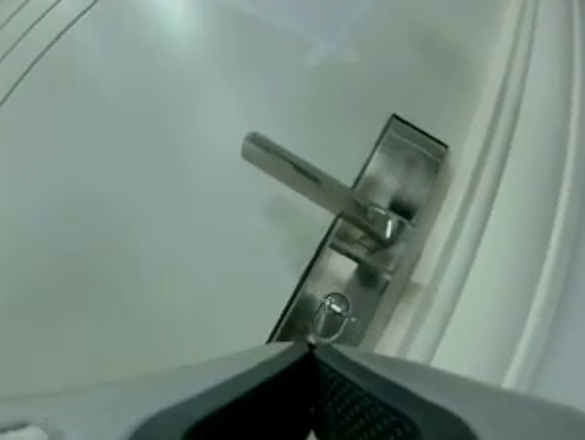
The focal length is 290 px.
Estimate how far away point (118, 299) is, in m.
0.22
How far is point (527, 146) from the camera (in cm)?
25.6
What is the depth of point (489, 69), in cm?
32.8
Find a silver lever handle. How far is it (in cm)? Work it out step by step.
Pixel: (297, 173)
Opposite edges: (246, 140), (398, 237)
Size in the image = √((398 − 246)² + (237 − 140)²) = 180 px
True size ≈ 12.6 cm
Depth = focal length × true size / size in the image = 290 × 12.6 / 180 = 20.3 cm
